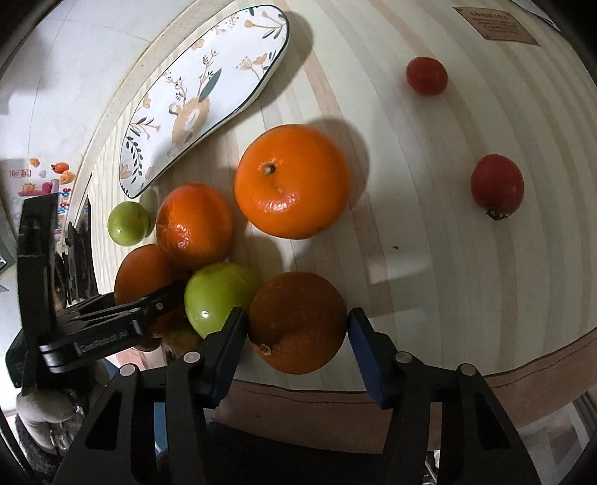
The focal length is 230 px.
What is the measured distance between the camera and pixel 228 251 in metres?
0.18

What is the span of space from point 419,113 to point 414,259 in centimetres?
8.9

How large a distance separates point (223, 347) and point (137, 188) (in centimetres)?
24.4

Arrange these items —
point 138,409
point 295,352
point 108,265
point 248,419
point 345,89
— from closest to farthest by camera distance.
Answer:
point 138,409 → point 295,352 → point 345,89 → point 248,419 → point 108,265

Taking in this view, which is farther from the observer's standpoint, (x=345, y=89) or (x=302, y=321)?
(x=345, y=89)

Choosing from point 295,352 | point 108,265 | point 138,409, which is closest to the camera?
point 138,409

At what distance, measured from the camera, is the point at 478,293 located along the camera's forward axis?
10.1 cm

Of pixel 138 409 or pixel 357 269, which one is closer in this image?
pixel 138 409

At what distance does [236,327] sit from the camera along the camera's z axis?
94 mm

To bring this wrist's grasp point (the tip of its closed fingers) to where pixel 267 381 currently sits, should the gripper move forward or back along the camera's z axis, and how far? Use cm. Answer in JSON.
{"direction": "forward", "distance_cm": 4.6}

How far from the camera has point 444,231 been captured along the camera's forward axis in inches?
4.28

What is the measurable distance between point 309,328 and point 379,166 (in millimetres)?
98

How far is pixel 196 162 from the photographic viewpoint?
194 millimetres

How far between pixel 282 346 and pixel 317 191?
0.231 ft

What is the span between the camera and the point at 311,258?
14.8cm

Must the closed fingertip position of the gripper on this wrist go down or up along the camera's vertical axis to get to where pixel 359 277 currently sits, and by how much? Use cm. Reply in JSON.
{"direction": "up", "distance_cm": 2.2}

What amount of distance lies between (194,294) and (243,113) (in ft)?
0.48

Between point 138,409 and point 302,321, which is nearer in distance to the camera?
point 138,409

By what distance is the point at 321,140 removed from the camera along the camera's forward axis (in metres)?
0.10

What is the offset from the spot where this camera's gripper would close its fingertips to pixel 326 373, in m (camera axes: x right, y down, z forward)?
(0.020, 0.050, 0.020)

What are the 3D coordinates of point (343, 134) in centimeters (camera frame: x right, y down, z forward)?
(3.0, -7.5, 13.0)

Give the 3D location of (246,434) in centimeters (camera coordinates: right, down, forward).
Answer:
(-5.8, 20.6, 19.8)

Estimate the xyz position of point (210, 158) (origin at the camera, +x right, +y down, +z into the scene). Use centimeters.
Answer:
(-7.8, -8.6, 18.5)

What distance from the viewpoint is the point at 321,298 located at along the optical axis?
10.4 cm

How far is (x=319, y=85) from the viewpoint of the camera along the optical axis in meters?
0.13

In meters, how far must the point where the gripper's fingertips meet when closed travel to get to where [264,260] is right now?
0.05

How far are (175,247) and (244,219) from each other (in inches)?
2.19
